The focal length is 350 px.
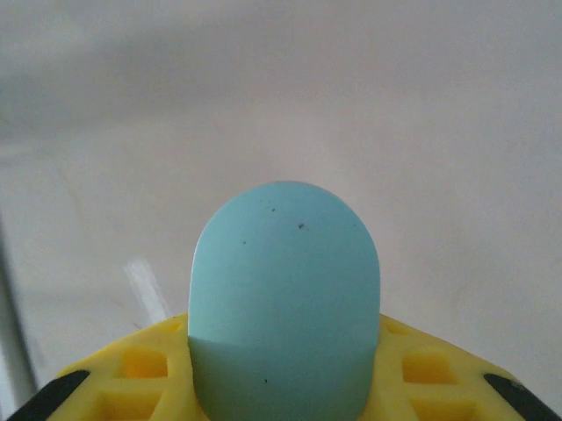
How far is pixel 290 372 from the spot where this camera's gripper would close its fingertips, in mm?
26

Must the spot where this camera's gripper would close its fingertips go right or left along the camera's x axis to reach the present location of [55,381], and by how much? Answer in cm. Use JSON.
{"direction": "left", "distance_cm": 4.0}

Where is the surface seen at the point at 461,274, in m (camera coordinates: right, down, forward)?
(0.103, 0.037, 0.192)

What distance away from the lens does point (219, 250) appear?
0.07 metres

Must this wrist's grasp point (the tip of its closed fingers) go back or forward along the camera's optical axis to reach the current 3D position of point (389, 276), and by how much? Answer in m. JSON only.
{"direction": "forward", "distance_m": 0.103}

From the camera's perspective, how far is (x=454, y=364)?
0.213ft

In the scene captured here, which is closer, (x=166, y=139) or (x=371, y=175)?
(x=371, y=175)

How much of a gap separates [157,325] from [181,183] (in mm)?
163

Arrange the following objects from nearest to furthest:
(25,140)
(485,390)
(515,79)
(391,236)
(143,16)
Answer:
(485,390) < (391,236) < (515,79) < (25,140) < (143,16)

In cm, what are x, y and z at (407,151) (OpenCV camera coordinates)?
(8.2, -3.7, 21.8)

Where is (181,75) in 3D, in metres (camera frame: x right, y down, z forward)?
(-0.074, -0.102, 0.261)

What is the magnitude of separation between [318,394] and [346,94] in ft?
0.69

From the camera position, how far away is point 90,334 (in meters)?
0.21

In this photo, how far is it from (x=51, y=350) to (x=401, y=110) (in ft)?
0.89

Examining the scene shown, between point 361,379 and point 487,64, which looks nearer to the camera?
point 361,379

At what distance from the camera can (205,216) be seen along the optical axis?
22.3 cm

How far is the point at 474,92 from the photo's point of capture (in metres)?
0.23

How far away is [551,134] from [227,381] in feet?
0.79

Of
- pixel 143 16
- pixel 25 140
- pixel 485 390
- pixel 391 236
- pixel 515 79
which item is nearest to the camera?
pixel 485 390

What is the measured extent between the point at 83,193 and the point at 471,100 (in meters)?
0.27

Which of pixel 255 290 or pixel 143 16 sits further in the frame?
pixel 143 16

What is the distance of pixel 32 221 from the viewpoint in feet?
0.79

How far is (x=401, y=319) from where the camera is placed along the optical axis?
189 mm

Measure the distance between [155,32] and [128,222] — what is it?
0.16m

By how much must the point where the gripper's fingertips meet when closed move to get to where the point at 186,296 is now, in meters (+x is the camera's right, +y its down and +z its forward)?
(-0.057, 0.019, 0.115)

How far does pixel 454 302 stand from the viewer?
18.8 cm

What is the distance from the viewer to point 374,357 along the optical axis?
70mm
